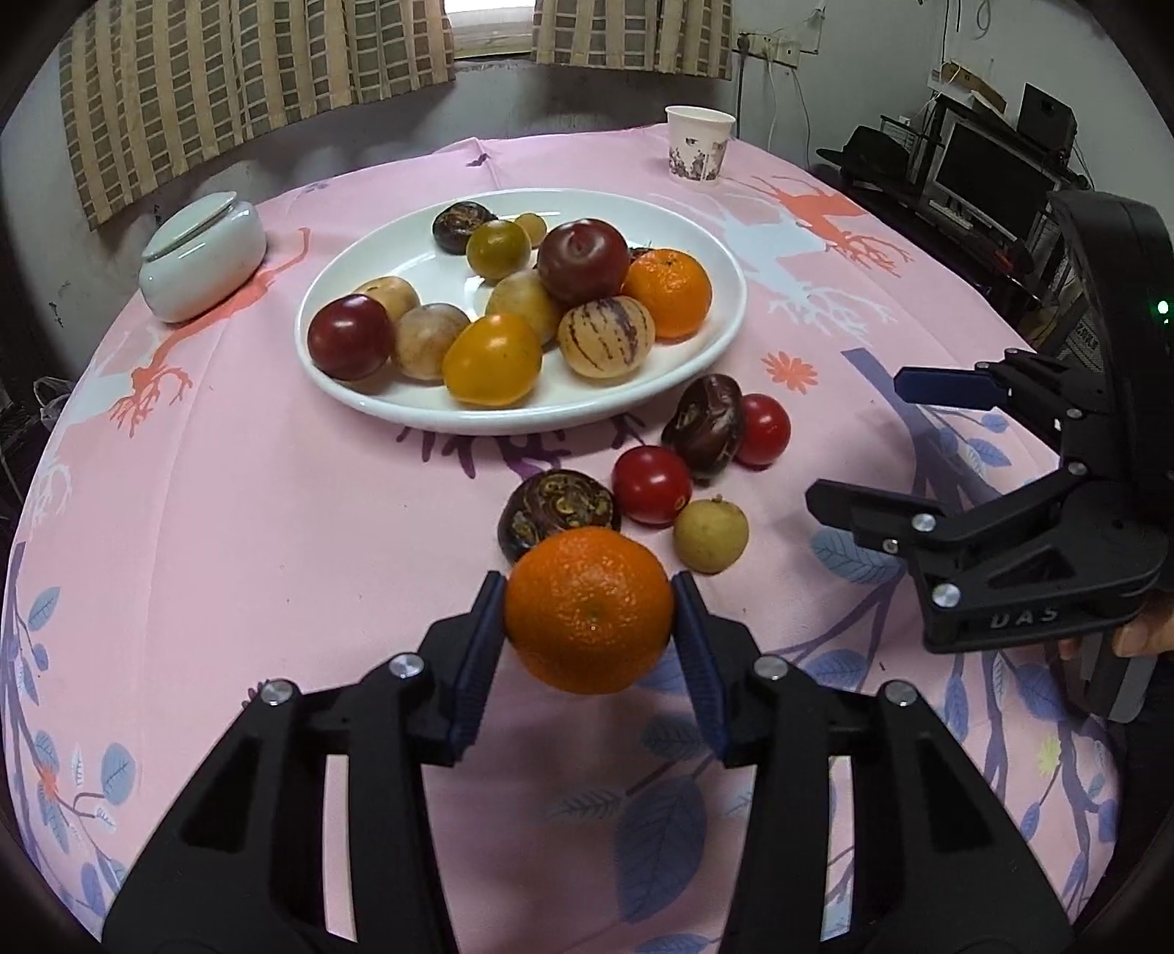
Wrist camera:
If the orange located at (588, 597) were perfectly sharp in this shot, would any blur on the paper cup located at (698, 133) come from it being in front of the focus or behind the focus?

Behind the focus

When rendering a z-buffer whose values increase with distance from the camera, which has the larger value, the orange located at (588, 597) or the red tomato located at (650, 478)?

The red tomato

